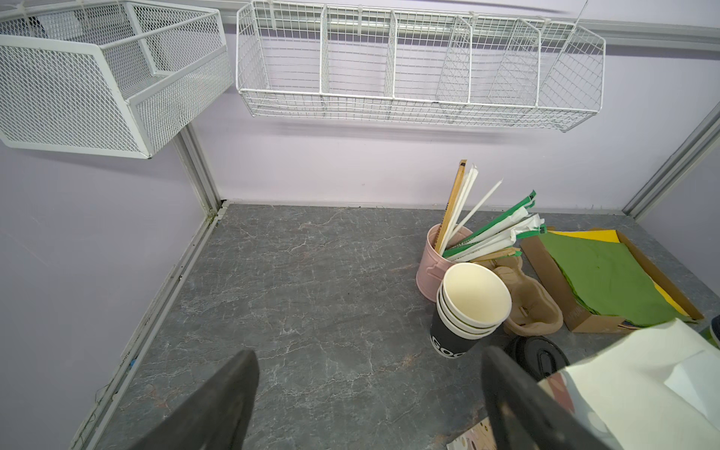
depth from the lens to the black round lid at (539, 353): 38.7 centimetres
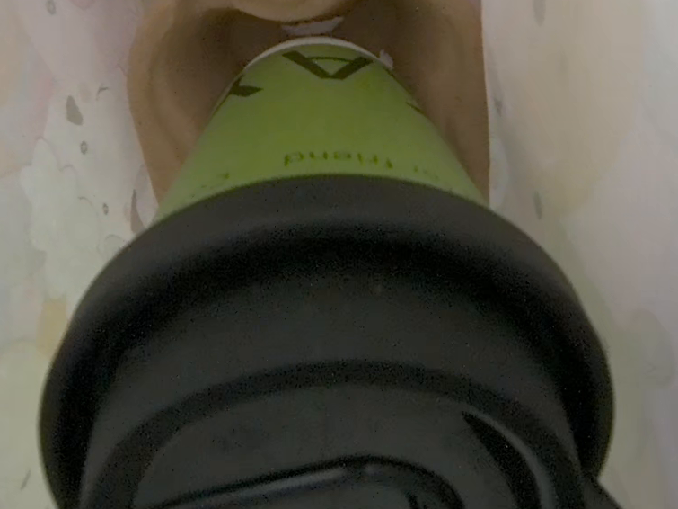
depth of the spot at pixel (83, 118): 15.3 centimetres
